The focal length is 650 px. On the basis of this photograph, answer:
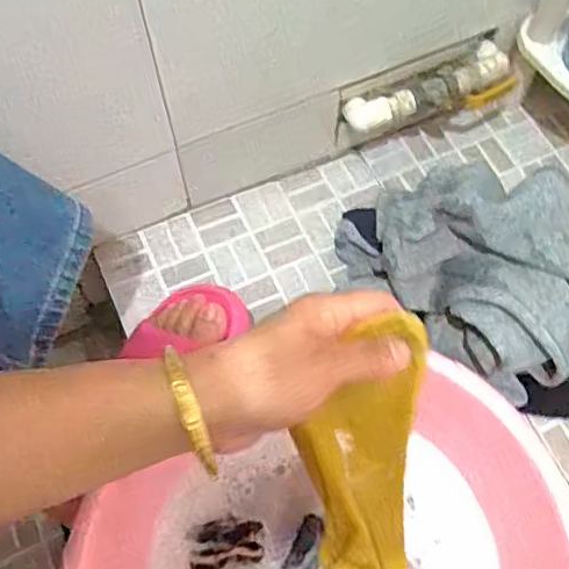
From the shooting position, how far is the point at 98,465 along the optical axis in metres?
0.306

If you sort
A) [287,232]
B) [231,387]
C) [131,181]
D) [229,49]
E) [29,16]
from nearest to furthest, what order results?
[231,387], [29,16], [229,49], [131,181], [287,232]

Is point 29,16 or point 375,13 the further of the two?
point 375,13

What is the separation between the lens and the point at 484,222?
0.462 meters

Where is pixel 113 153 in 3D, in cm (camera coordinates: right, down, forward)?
(-14.7, -11.2, 56.5)

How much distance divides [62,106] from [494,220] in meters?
0.344

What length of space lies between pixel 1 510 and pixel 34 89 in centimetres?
31.7

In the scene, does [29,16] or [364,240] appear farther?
[364,240]

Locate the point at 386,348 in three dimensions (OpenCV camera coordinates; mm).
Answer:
(50, 32, 316)

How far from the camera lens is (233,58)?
530 millimetres

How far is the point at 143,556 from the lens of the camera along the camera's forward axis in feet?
1.692

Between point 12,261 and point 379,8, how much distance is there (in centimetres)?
34.5

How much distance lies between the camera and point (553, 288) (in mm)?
478

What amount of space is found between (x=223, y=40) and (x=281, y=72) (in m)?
0.061

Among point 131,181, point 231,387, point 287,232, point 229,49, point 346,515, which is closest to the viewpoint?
point 231,387

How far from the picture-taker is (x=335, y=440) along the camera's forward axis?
34.1cm

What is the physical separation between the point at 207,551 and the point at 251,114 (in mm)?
372

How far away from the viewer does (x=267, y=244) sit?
65.9 centimetres

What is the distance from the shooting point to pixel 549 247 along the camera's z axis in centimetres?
46.6

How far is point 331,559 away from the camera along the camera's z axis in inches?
13.89

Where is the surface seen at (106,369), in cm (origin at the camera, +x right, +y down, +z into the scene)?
(-8.2, 4.0, 30.4)

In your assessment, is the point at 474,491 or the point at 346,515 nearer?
the point at 346,515

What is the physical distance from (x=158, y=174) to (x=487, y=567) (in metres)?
0.437
